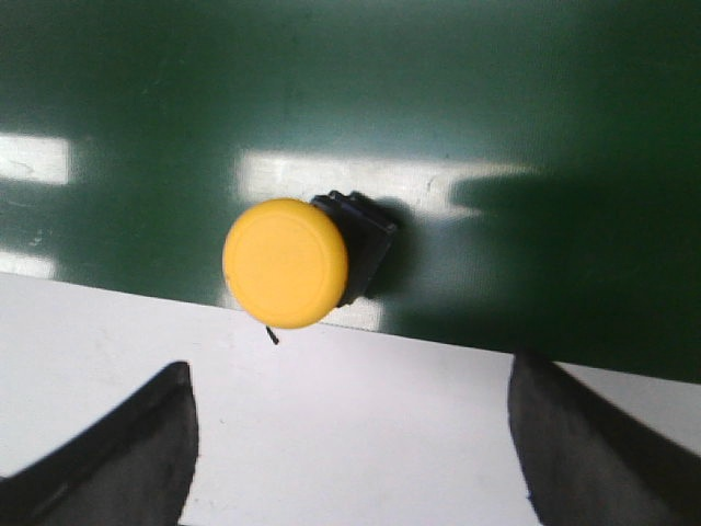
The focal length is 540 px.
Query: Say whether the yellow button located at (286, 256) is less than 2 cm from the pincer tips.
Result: No.
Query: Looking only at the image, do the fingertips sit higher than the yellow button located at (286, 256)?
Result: No.
